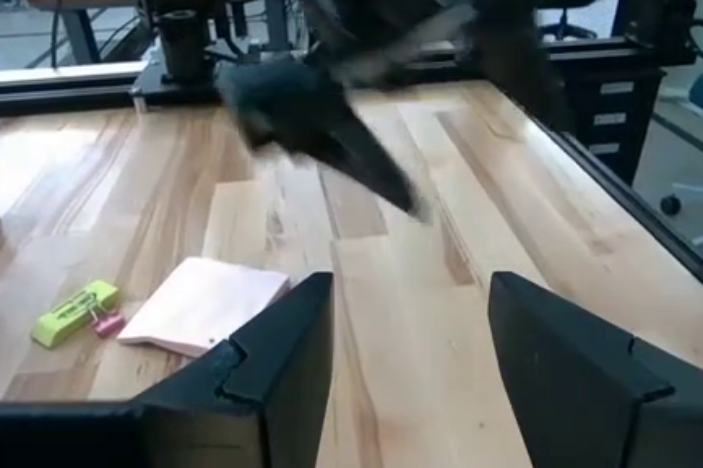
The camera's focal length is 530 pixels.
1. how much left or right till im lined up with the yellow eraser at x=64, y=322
0.190 m left
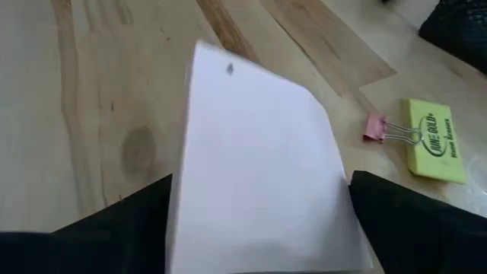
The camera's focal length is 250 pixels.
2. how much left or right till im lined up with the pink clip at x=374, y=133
0.046 m right
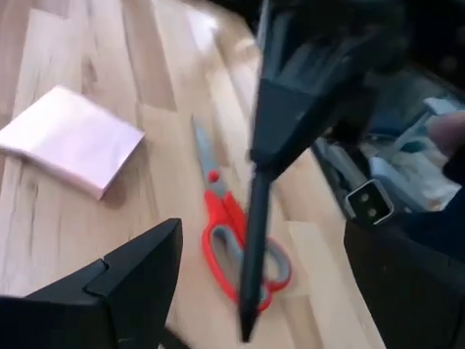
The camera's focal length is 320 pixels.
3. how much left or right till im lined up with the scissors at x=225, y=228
0.022 m left
